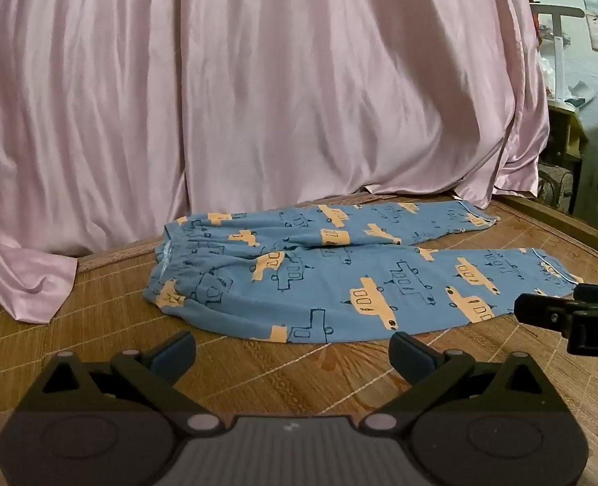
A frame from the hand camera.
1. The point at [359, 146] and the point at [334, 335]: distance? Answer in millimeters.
Roughly 475 millimeters
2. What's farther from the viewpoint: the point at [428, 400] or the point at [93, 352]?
The point at [93, 352]
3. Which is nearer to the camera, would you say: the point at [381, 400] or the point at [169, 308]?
The point at [381, 400]
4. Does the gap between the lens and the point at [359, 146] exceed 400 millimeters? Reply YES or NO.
YES
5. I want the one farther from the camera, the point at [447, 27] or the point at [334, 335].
The point at [447, 27]
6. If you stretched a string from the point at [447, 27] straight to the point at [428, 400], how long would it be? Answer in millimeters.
Roughly 695 millimeters
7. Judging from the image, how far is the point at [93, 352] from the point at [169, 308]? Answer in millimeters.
Roughly 92 millimeters
